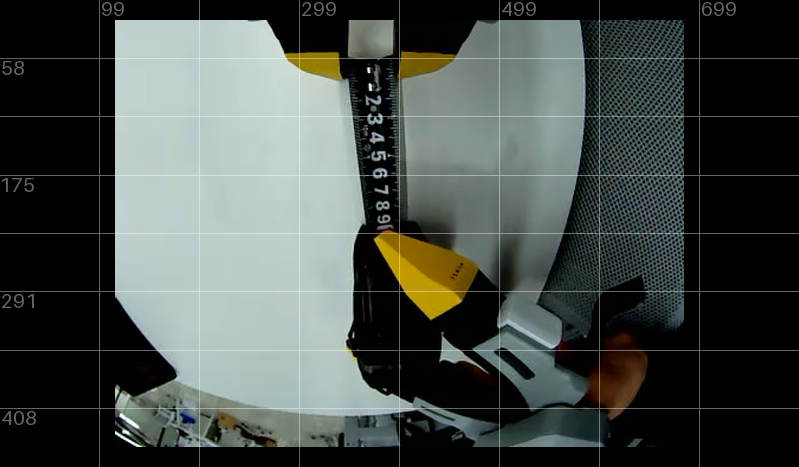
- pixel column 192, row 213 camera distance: 135 mm
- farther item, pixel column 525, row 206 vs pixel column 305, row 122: pixel column 525, row 206
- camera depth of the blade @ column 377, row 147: 116 mm
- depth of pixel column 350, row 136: 129 mm
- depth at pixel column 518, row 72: 120 mm
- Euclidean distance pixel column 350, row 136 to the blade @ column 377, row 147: 24 mm
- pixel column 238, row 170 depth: 127 mm
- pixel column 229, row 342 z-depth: 211 mm
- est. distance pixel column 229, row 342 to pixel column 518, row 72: 352 mm
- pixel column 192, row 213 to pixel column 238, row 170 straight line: 56 mm
